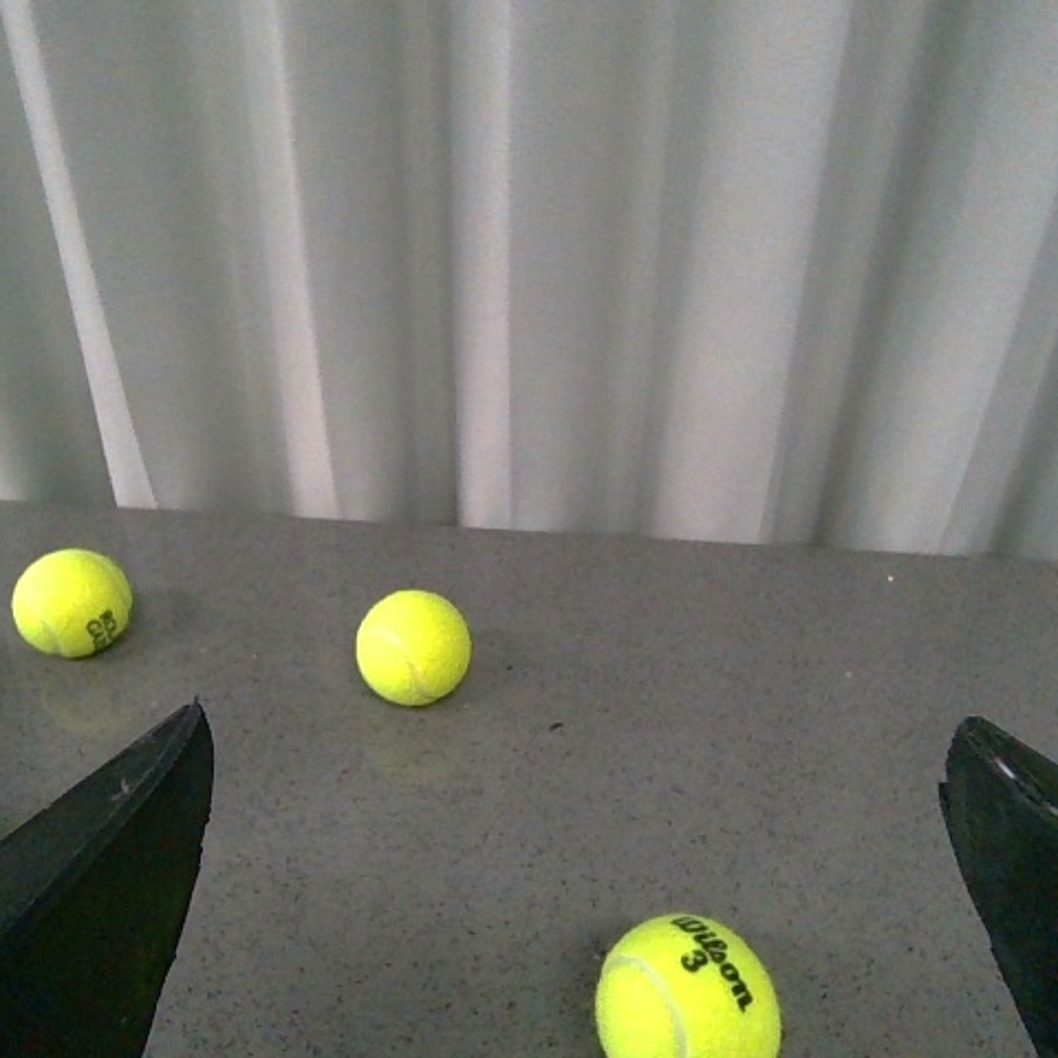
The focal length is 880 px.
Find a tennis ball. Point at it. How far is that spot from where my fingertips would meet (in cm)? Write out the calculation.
Where the fingertips would meet: at (561, 736), depth ≈ 10.0 cm
Tennis ball: at (688, 995), depth ≈ 30.6 cm
Forward = object depth - fingertip depth = 30.6 - 10.0 = 20.6 cm
Right of the fingertips ≈ 6.1 cm
Down from the fingertips ≈ 13.7 cm
Straight-line distance = √(forward² + right² + down²) = √(20.6² + 6.1² + 13.7²) = 25.5 cm
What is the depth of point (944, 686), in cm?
55.5
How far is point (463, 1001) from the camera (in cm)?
36.9
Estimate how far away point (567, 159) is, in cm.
57.8
